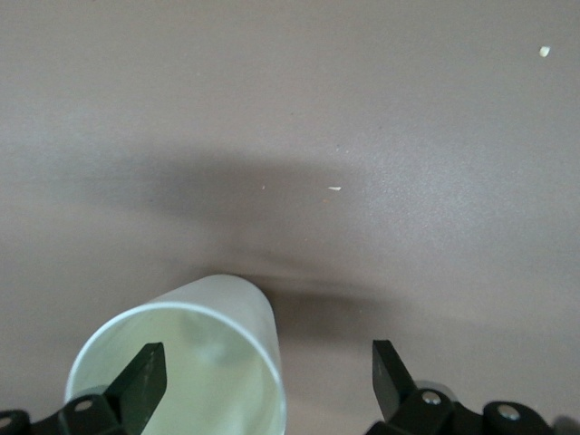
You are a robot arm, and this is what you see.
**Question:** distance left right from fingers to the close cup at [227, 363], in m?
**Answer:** left 0.025 meters

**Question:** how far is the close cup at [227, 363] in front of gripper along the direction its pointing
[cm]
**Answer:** 3.2 centimeters

